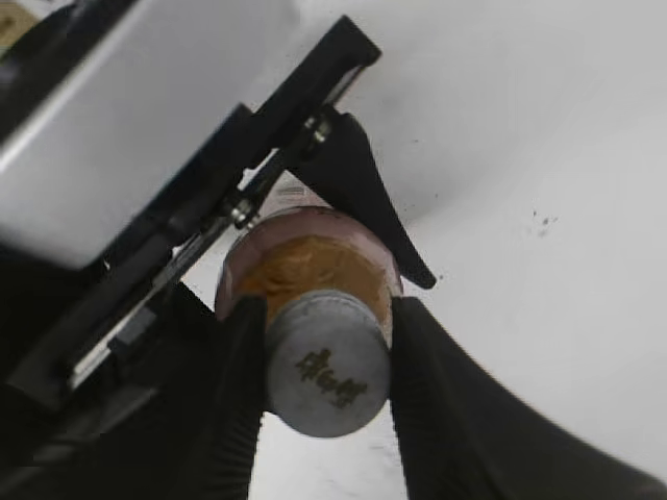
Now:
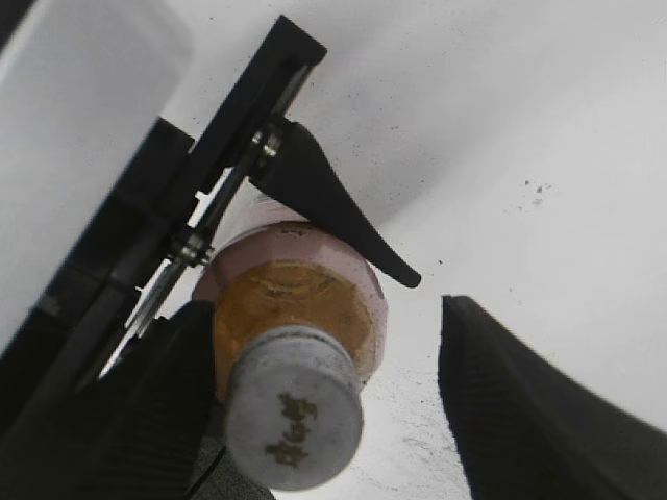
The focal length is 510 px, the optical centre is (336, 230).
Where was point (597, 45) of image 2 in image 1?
[617, 91]
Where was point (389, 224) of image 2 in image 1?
hidden
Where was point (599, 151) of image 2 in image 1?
[606, 191]
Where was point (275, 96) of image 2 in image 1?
[329, 88]
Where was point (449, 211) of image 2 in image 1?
[457, 229]
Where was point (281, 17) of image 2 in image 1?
[343, 16]
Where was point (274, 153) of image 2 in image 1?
[323, 139]
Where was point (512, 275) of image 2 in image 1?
[508, 298]
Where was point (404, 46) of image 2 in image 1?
[436, 66]
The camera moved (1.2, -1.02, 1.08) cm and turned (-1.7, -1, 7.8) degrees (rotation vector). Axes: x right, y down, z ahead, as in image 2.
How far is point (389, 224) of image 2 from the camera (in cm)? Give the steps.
Same point in image 1: hidden, so can't triangulate
Depth by eye ≈ 31.7 cm
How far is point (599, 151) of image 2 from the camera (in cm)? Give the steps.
Same point in image 1: (606, 191)
Lens distortion: small
Without the rotation = (606, 191) rotated by (1.7, 1, -7.8) degrees = (610, 138)
Parallax in y = 138 − 151 = -13 px
Pixels from centre = 138 − 230 = -92 px
Depth = (focal length × move down − pixels from centre × move ahead) / parallax = (510 × (-1.02) − (-92) × 1.08) / (-13) = (-520.2 − (-99.36)) / (-13) = -420.84 / (-13) = 32.4 cm
